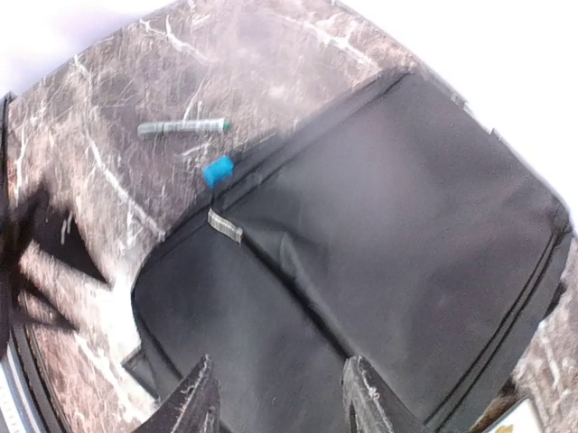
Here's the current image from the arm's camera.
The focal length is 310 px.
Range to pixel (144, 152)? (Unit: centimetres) 38.8 centimetres
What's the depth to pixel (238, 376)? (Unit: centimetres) 20.8 centimetres
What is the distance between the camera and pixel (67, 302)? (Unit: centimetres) 31.3 centimetres
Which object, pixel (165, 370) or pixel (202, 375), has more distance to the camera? pixel (165, 370)
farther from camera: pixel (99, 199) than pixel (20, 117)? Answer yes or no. no
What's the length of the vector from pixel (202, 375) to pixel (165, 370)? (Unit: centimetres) 16.7 centimetres
